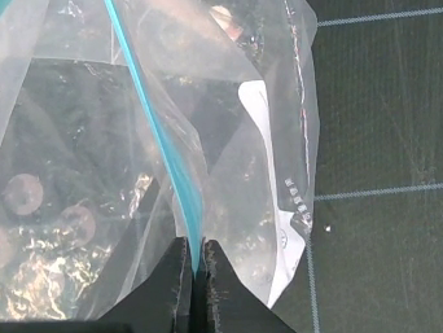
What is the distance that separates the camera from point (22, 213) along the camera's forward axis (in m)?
0.314

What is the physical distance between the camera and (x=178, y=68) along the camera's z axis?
310mm

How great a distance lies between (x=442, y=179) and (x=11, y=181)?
26.8 centimetres

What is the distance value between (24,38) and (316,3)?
0.186 metres

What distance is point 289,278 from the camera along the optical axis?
0.301 meters

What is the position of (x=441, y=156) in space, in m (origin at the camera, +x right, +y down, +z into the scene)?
(0.133, -0.006, 0.313)

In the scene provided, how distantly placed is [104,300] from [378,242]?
0.173m

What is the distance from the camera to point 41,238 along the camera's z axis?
312 millimetres

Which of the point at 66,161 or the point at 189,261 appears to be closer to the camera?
the point at 189,261

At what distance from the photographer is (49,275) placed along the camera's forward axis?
1.016 ft

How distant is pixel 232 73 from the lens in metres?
0.313

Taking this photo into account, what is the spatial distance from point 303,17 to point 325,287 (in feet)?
0.546

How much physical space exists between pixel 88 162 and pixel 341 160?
157 millimetres

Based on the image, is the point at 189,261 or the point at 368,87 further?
the point at 368,87

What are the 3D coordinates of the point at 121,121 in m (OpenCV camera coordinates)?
(-0.063, -0.028, 0.319)

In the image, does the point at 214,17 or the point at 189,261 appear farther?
the point at 214,17

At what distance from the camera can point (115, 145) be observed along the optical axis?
31.8 cm

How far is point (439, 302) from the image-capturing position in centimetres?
30.6

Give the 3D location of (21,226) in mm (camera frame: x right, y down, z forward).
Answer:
(-126, 38, 313)

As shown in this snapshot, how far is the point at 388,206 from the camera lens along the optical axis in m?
0.311

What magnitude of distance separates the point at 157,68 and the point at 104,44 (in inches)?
1.64
